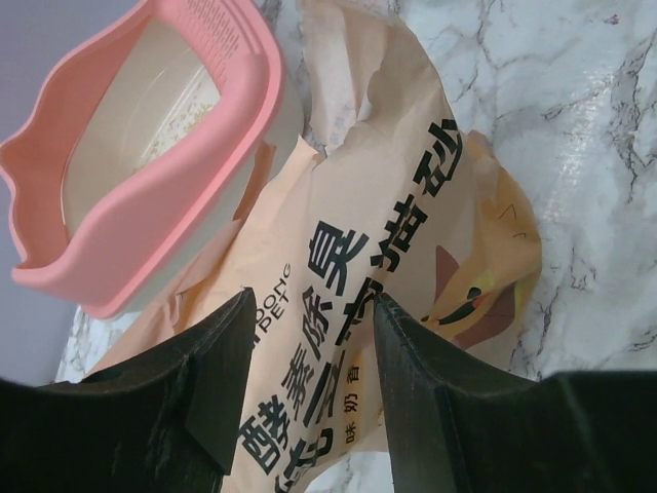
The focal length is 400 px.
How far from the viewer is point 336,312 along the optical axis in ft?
0.452

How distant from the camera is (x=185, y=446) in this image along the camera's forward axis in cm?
7.7

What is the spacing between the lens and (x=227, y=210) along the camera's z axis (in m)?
0.394

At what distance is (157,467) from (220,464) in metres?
0.036

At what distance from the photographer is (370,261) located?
135 mm

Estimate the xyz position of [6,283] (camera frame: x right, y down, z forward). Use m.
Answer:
(-0.469, 0.047, 0.574)

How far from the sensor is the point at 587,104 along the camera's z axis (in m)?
0.271

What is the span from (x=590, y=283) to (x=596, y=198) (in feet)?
0.184

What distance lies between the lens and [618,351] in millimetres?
243

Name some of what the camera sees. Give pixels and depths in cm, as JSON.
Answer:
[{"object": "printed bag", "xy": [390, 247], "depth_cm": 13.8}]

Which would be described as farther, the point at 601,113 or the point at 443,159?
the point at 601,113

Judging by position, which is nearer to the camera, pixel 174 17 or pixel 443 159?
pixel 443 159

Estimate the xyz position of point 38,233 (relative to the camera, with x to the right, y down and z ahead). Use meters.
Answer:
(-0.334, -0.020, 0.453)

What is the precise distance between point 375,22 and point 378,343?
0.106 m

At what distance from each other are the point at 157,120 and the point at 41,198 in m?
0.177

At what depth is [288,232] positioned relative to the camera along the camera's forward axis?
7.47 inches

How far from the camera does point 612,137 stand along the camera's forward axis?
260 mm

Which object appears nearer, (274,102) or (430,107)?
(430,107)
